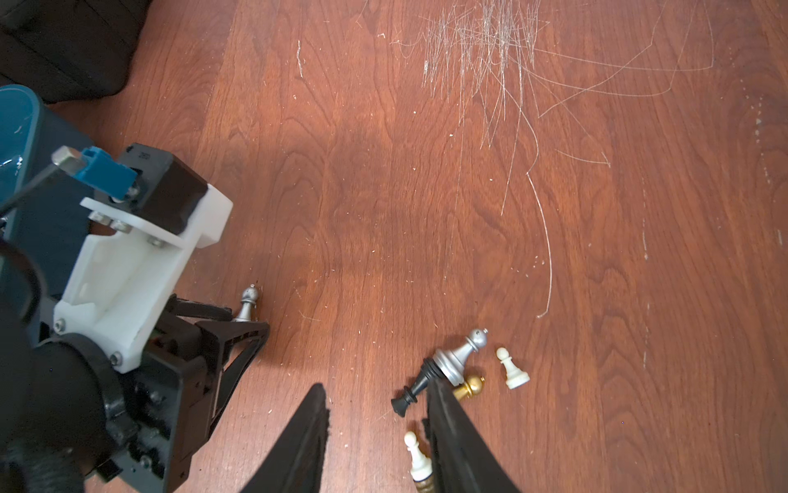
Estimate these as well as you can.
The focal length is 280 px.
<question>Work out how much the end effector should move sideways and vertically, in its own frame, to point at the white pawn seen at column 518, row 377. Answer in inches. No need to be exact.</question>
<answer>Right: 4 inches, then down: 3 inches.</answer>
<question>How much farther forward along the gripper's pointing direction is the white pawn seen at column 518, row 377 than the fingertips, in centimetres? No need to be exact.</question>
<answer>7 centimetres.</answer>
